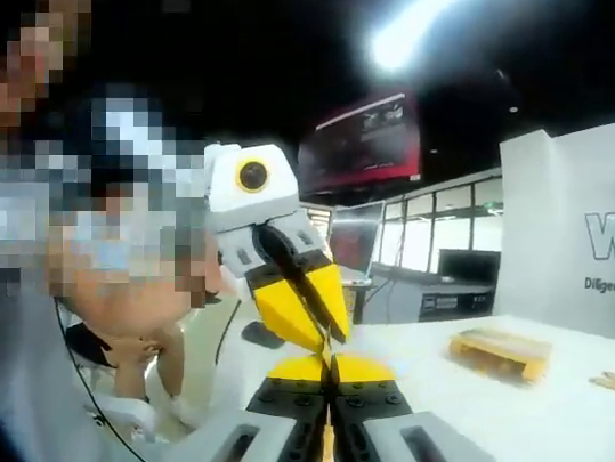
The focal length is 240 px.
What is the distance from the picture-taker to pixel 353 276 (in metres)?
0.732

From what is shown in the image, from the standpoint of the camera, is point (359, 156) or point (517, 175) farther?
point (517, 175)

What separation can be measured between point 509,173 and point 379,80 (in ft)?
6.053

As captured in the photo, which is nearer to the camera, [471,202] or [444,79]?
[444,79]

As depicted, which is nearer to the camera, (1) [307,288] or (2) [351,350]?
(1) [307,288]

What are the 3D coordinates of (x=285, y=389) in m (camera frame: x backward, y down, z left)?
(-0.077, 0.059, 0.010)

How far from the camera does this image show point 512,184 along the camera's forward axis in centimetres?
199.8

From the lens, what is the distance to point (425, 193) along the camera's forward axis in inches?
180.82

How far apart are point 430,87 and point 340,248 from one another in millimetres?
2167

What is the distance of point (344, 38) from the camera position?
157.5 centimetres

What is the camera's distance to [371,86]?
83.65 inches

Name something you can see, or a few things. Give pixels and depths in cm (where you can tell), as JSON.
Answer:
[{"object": "yellow box", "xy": [501, 349], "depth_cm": 33.1}, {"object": "coffee pouch", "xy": [329, 453]}]

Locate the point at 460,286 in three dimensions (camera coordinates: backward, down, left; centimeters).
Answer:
(-212.5, 58.5, -159.0)

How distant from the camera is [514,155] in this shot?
1.971 meters

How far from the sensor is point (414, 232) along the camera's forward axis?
469.7cm

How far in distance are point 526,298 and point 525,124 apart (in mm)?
2044

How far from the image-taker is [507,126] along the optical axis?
6.505 ft

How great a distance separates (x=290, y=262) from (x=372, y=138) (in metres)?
0.693
